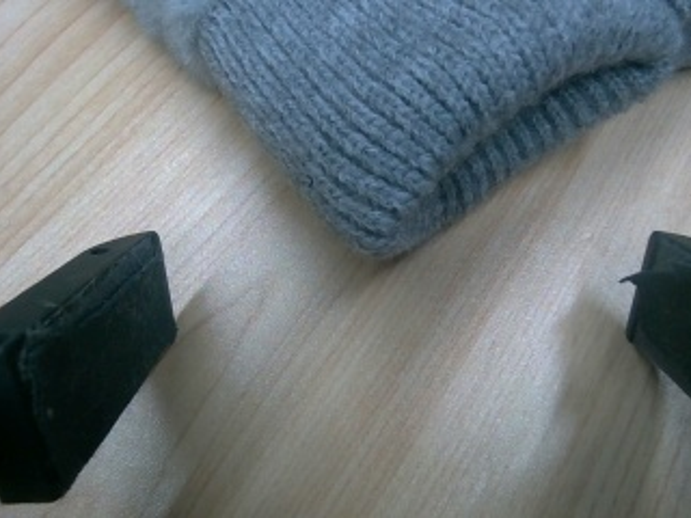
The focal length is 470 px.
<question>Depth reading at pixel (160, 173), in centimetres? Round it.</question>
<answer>Looking through the camera, pixel (160, 173) is about 11 cm away.</answer>
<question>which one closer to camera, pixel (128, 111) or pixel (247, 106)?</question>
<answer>Between pixel (128, 111) and pixel (247, 106), the lens is nearest to pixel (247, 106).</answer>
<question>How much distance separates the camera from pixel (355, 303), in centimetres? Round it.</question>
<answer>By my estimate, pixel (355, 303) is 10 cm from the camera.</answer>
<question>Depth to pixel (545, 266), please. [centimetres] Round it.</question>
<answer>Pixel (545, 266) lies at roughly 10 cm from the camera.</answer>
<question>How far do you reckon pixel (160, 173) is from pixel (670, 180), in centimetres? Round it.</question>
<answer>Between pixel (160, 173) and pixel (670, 180), the distance is 12 cm.</answer>
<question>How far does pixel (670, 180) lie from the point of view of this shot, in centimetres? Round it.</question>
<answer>The estimated depth of pixel (670, 180) from the camera is 11 cm.</answer>
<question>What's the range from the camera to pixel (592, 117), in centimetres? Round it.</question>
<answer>Pixel (592, 117) sits 9 cm from the camera.</answer>
